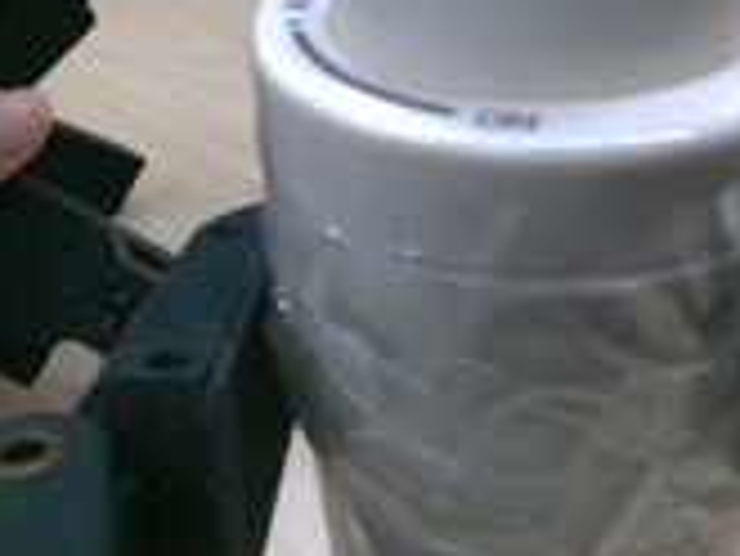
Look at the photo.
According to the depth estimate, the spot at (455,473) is 69 millimeters from the camera.
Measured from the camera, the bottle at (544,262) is 57 millimeters away.
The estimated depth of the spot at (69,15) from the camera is 227 millimeters.
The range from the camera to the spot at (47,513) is 61 millimeters.
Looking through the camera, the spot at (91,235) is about 220 millimeters away.
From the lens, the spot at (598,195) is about 54 millimeters away.
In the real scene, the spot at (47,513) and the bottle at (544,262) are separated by 34 millimeters, point to point.
